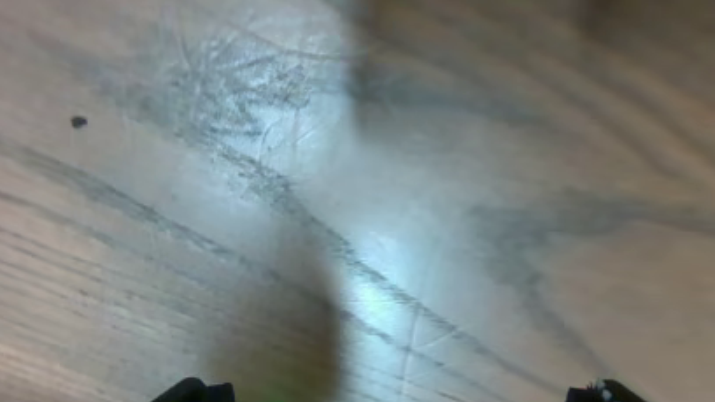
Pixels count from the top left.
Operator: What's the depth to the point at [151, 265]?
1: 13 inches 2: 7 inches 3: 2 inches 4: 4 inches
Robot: 2
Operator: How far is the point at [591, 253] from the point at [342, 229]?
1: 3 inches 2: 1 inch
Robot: 1
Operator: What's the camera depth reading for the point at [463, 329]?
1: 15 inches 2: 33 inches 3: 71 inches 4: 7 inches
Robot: 4
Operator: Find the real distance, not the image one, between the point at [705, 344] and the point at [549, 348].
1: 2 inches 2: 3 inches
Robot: 1
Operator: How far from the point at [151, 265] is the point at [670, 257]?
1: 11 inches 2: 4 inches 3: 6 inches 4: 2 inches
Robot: 3
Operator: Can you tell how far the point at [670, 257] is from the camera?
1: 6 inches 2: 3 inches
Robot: 1
